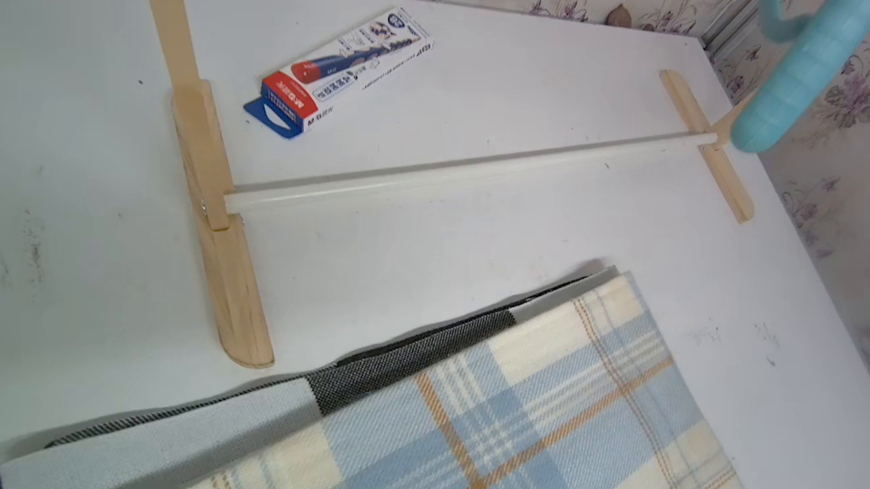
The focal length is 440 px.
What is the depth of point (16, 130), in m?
0.303
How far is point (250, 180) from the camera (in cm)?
35.3
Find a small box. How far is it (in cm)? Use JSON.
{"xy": [302, 91], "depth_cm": 38.0}
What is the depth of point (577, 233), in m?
0.463
